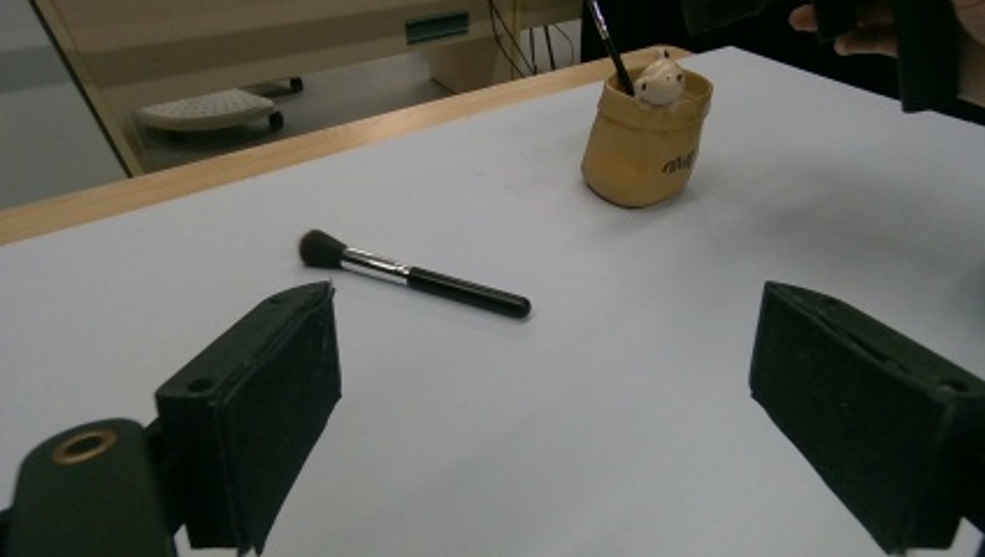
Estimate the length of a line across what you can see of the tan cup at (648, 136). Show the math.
Physical size ≈ 7.3 cm
Opposite edges: (595, 122), (696, 150)
Size in the image = √((696 − 595)² + (150 − 122)²) = 105 px
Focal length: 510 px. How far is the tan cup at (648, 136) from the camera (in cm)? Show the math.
Depth = focal length × physical size / size in the image = 510 × 7.3 / 105 = 35.5 cm
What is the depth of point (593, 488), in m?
0.21
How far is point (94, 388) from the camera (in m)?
0.25
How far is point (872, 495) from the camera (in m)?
0.07
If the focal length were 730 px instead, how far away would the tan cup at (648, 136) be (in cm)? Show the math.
Depth = focal length × physical size / size in the image = 730 × 7.3 / 105 = 50.8 cm
